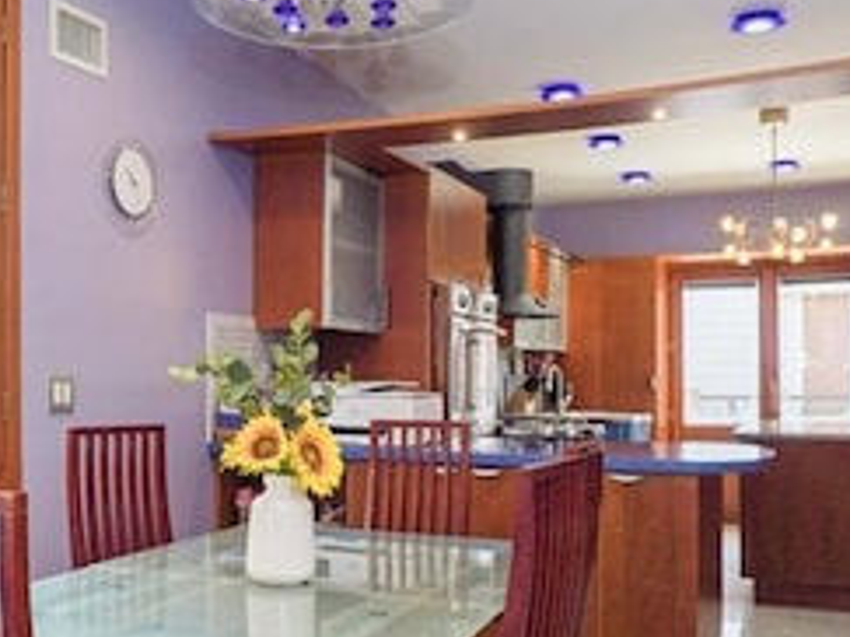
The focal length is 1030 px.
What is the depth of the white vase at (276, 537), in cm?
209.4
